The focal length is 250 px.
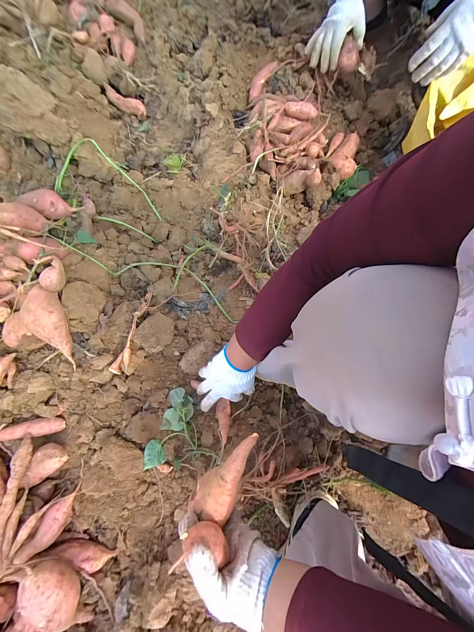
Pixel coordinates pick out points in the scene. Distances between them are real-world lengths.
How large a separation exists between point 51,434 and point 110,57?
113.6 centimetres

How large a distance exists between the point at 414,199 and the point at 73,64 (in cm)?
116.2

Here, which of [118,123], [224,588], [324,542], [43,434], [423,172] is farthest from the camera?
[118,123]

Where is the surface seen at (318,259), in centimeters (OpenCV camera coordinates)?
(9.0, -6.3, 27.9)

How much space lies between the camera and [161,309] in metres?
0.60

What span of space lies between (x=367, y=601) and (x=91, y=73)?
52.63 inches

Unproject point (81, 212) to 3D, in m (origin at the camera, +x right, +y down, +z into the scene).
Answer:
(-0.369, -0.245, 0.596)

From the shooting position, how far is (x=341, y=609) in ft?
0.83

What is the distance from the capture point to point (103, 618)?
1.565 ft

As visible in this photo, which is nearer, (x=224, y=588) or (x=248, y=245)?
(x=224, y=588)

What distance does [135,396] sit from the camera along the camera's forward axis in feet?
1.87

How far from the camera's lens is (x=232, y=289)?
2.309 ft

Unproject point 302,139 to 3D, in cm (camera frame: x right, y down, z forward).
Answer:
(18.5, -49.7, 70.9)

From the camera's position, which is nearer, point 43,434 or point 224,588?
point 224,588

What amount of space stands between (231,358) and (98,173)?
62.7 cm

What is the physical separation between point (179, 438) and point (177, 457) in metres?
0.04

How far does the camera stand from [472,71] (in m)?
0.63

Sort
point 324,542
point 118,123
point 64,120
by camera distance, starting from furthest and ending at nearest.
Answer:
point 118,123, point 64,120, point 324,542

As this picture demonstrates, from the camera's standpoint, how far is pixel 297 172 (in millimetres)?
702

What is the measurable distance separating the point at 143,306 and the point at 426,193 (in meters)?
0.52

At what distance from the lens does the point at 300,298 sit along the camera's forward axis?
0.31m

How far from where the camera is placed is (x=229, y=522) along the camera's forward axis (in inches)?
14.30
